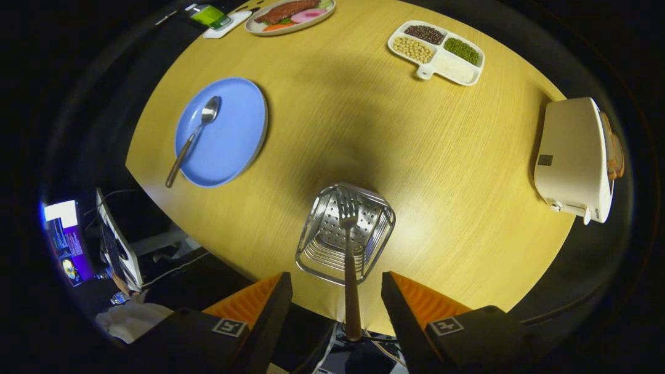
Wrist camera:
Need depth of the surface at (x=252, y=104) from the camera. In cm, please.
27.9 centimetres
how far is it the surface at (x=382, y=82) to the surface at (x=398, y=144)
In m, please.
0.116 metres
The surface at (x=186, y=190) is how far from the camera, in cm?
32.0 centimetres
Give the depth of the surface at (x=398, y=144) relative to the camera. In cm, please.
25.6 centimetres
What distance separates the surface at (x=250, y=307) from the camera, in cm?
8.5 centimetres
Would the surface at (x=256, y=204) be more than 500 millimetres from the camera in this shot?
no
